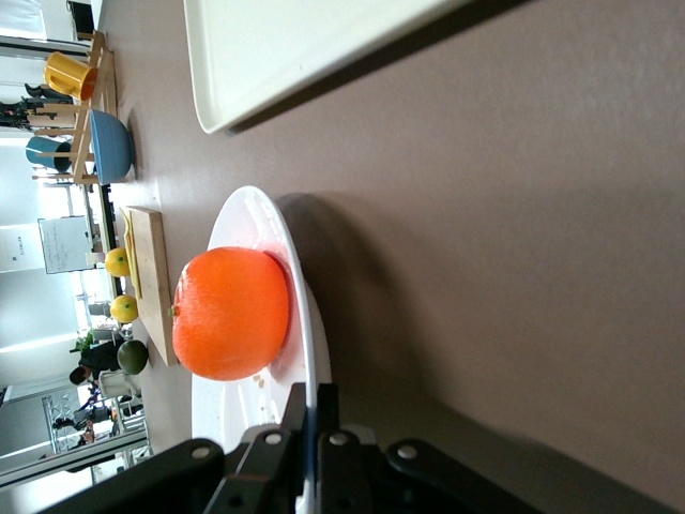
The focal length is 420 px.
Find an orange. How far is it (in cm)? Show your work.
Pixel: (231, 302)
Opposite edges: (231, 247), (231, 379)
Size in the image = 379 - 247 = 132 px
Physical size ≈ 6.4 cm
Distance = focal length × physical size / size in the image = 420 × 6.4 / 132 = 20.4 cm
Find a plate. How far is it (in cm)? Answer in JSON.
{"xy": [233, 406], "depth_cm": 28.6}
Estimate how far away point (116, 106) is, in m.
0.88
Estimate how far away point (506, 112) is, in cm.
11.5
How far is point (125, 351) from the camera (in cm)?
98.2
